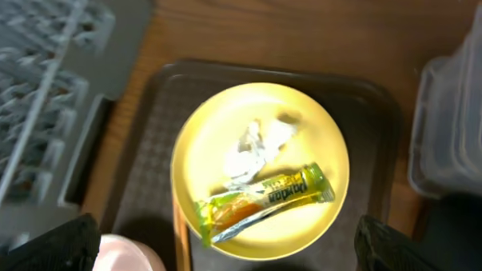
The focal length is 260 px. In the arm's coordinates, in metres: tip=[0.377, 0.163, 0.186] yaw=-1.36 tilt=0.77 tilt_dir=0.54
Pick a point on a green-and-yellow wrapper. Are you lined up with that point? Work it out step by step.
Green-and-yellow wrapper: at (266, 199)
Going straight down, the gripper lands at: (277, 226)
Gap right in the image ≈ -0.008 m
Gap up in the image ≈ 0.026 m
Image right, in the arm's axes = (cos(yaw), sin(yaw)) = (cos(-1.36), sin(-1.36)) = (0.209, -0.978)
Image up, in the arm's axes = (-sin(yaw), cos(yaw)) = (0.978, 0.209)
Move = gap right × image right + gap up × image up = -0.008 × (0.209, -0.978) + 0.026 × (0.978, 0.209) = (0.024, 0.013) m
Goal = tip + move = (0.377, 0.163) + (0.024, 0.013) = (0.401, 0.176) m
Length of the move = √(0.024² + 0.013²) = 0.027 m
Lined up (within 0.02 m)? 0.027 ≥ 0.02, so no
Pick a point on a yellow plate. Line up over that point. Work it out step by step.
Yellow plate: at (209, 137)
Going straight down, the gripper lands at: (277, 226)
Gap right in the image ≈ -0.070 m
Gap up in the image ≈ 0.097 m
Image right, in the arm's axes = (cos(yaw), sin(yaw)) = (cos(-1.36), sin(-1.36)) = (0.209, -0.978)
Image up, in the arm's axes = (-sin(yaw), cos(yaw)) = (0.978, 0.209)
Move = gap right × image right + gap up × image up = -0.070 × (0.209, -0.978) + 0.097 × (0.978, 0.209) = (0.080, 0.089) m
Goal = tip + move = (0.377, 0.163) + (0.080, 0.089) = (0.457, 0.252) m
Length of the move = √(0.080² + 0.089²) = 0.120 m
Lined up before the move (within 0.02 m)? 0.120 ≥ 0.02, so no
